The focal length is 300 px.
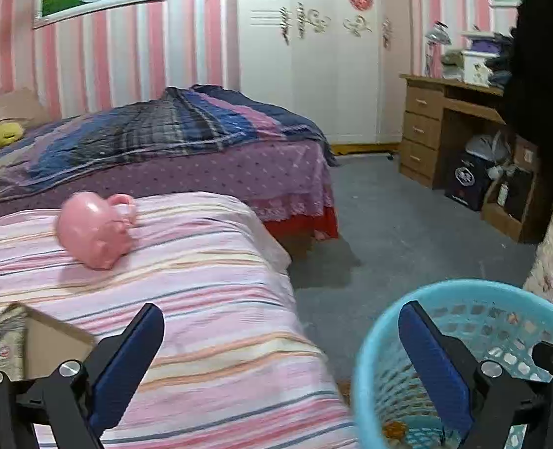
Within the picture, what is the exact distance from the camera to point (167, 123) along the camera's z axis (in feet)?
3.146

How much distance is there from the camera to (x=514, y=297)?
0.770ft

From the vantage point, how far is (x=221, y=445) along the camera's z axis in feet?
0.473

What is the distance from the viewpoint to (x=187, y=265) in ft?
0.989

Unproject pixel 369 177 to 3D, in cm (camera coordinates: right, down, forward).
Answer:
(64.2, -32.2, 202.7)

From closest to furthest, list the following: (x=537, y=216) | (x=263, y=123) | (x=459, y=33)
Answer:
(x=263, y=123), (x=537, y=216), (x=459, y=33)

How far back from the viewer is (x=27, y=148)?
0.970m

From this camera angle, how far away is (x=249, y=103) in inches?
54.98

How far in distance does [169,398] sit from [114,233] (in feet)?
0.634

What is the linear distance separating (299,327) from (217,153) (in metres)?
0.695

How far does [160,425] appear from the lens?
0.154 m

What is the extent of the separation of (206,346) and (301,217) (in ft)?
2.709

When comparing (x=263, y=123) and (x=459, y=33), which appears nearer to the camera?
(x=263, y=123)

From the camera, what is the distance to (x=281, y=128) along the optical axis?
92.0 cm

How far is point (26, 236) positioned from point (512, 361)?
656 millimetres

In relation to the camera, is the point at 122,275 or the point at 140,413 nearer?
the point at 140,413

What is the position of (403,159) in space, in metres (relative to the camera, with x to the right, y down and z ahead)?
(0.927, -0.478, 2.062)

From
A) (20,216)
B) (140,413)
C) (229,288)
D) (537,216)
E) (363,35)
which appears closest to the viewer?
(140,413)

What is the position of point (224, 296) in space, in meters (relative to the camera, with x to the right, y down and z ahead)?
(-0.046, 0.063, 0.262)

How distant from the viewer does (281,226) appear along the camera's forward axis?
3.340ft

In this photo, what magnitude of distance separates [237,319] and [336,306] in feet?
2.500

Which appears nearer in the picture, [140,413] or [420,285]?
[140,413]

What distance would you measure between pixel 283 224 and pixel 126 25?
2441 millimetres
